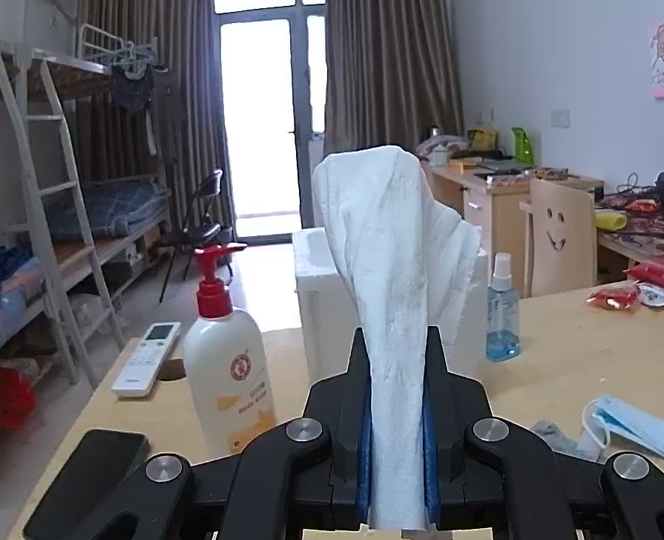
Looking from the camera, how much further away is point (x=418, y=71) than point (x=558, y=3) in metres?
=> 1.70 metres
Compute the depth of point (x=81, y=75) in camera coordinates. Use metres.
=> 2.27 metres
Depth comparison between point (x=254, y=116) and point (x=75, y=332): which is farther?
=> Point (x=254, y=116)
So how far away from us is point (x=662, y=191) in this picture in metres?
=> 1.11 metres
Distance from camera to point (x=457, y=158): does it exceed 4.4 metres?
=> No
